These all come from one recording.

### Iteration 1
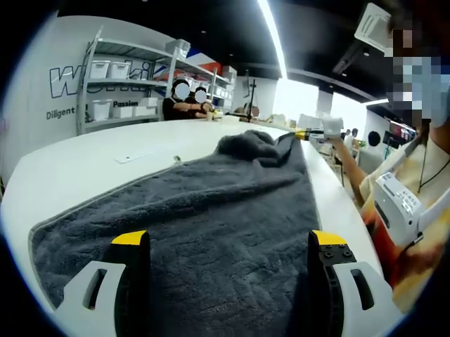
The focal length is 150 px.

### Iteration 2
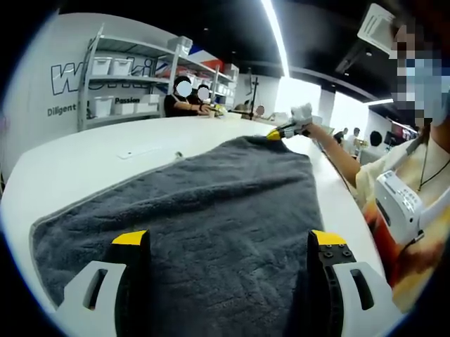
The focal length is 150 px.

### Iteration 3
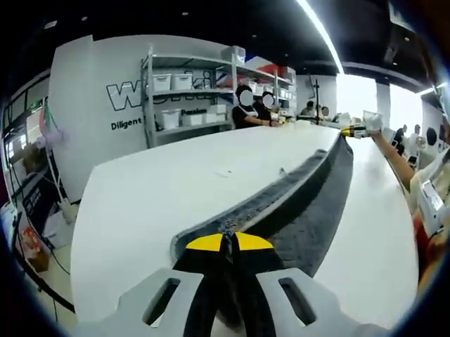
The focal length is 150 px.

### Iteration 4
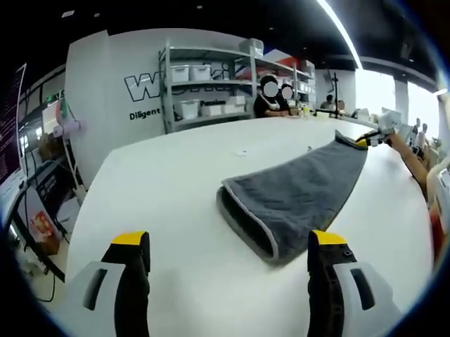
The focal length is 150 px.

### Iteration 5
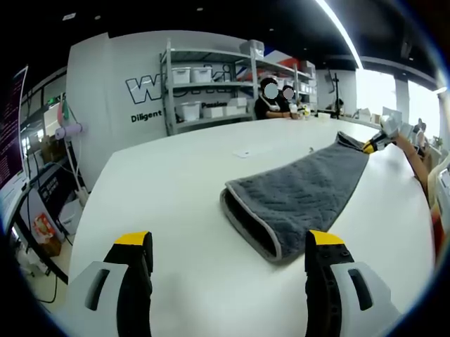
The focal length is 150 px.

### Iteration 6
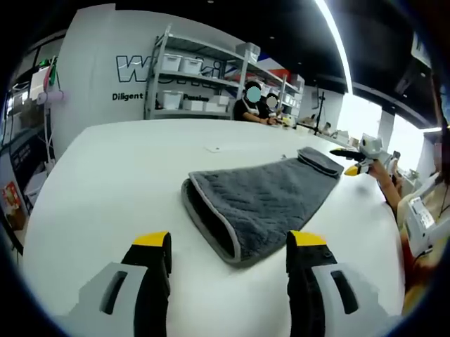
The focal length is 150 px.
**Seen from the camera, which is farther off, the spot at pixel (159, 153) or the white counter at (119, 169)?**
The spot at pixel (159, 153) is farther.

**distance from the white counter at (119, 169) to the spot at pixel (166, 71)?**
Just about 187.6 cm.

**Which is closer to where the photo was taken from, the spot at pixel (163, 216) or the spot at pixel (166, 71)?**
Pretty sure it's the spot at pixel (163, 216).

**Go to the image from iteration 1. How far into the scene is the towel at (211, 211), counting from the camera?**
It's about 19.8 cm away.

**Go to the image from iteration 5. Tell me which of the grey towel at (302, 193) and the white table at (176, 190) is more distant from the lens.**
My answer is the white table.

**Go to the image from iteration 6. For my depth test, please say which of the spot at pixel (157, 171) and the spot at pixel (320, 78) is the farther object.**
My answer is the spot at pixel (320, 78).

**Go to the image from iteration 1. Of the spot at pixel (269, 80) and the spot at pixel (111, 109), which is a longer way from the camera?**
The spot at pixel (269, 80), I'd say.

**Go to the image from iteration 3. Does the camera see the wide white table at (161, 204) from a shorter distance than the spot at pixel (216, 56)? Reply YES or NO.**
YES.

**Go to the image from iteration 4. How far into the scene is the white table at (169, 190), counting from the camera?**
Roughly 28.3 cm.

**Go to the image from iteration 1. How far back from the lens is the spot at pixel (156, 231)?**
Roughly 14.4 cm.

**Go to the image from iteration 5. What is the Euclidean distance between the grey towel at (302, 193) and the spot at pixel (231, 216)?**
They're about 12.2 cm apart.

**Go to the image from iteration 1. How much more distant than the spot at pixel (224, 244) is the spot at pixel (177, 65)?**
237.0 cm behind.

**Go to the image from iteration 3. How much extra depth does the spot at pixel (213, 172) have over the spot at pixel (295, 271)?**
That's about 40.2 cm.

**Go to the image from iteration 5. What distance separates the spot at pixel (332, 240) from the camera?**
Roughly 7.6 cm from the viewpoint.

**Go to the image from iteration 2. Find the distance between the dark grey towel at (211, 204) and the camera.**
Roughly 20.0 cm from the viewpoint.

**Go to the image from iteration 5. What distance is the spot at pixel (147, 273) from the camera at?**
Around 6.3 cm.

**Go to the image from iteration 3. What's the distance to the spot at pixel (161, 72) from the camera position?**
201.0 cm, roughly.

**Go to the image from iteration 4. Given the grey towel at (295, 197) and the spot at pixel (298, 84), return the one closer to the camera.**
It looks like the grey towel at (295, 197) is nearer.

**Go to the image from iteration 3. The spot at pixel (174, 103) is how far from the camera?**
I'd say 242.4 cm.

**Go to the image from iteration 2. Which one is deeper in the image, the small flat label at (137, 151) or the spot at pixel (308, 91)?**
Probably the spot at pixel (308, 91).

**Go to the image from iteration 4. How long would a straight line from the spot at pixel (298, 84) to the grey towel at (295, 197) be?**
Around 413.1 cm, point to point.

